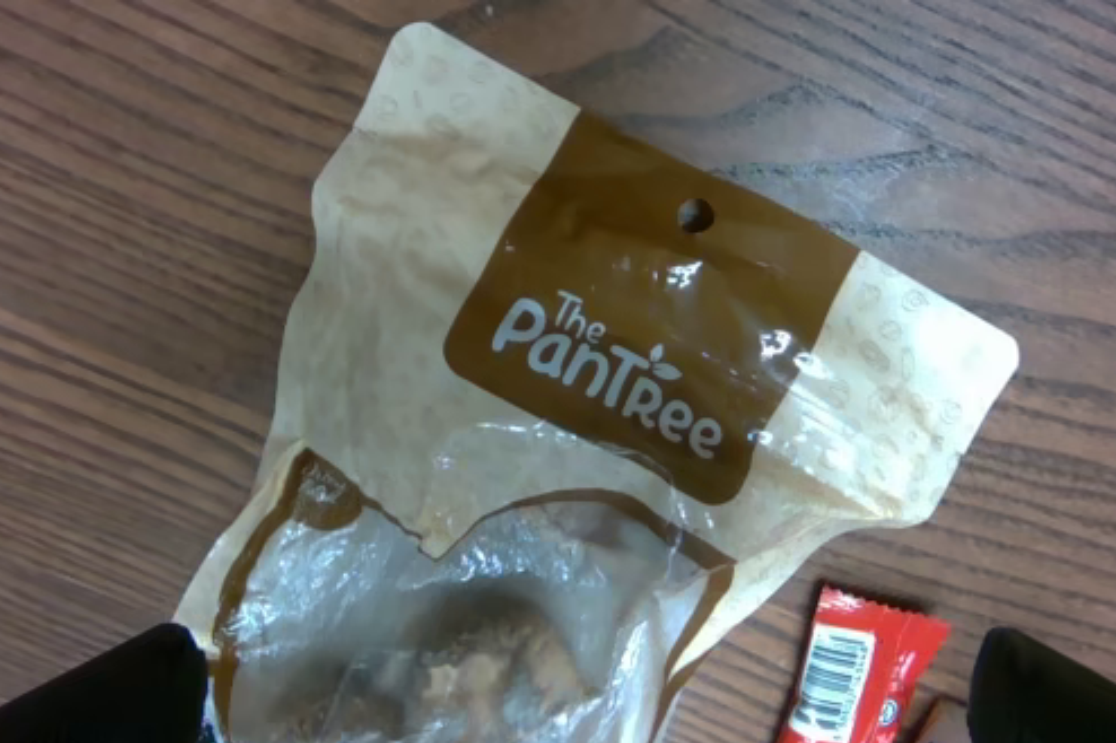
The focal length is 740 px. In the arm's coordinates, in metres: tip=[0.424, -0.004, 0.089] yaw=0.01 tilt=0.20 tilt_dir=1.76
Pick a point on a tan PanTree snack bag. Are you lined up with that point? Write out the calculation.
Tan PanTree snack bag: pixel (624, 391)
Where the gripper would land: (584, 485)
Error right in the image ≈ 0.008 m
Error up in the image ≈ 0.021 m
Image right, in the arm's axes = (cos(yaw), sin(yaw)) = (cos(0.01), sin(0.01)) = (1.000, 0.010)
Image up, in the arm's axes = (-sin(yaw), cos(yaw)) = (-0.010, 1.000)
Move = error right * image right + error up * image up = 0.008 * (1.000, 0.010) + 0.021 * (-0.010, 1.000) = (0.008, 0.021) m
Target = tip + move = (0.424, -0.004) + (0.008, 0.021) = (0.432, 0.017) m
Distance to move = sqrt(0.008^2 + 0.021^2) = 0.022 m
Lined up (within 0.02 m)? 0.022 >= 0.02, so no
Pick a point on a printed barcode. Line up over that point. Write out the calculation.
Printed barcode: pixel (839, 653)
Where the gripper would land: (584, 485)
Error right in the image ≈ 0.066 m
Error up in the image ≈ -0.053 m
Image right, in the arm's axes = (cos(yaw), sin(yaw)) = (cos(0.01), sin(0.01)) = (1.000, 0.010)
Image up, in the arm's axes = (-sin(yaw), cos(yaw)) = (-0.010, 1.000)
Move = error right * image right + error up * image up = 0.066 * (1.000, 0.010) + (-0.053) * (-0.010, 1.000) = (0.067, -0.052) m
Target = tip + move = (0.424, -0.004) + (0.067, -0.052) = (0.491, -0.056) m
Distance to move = sqrt(0.067^2 + (-0.052)^2) = 0.085 m
Lined up before moving (within 0.02 m)? 0.085 >= 0.02, so no
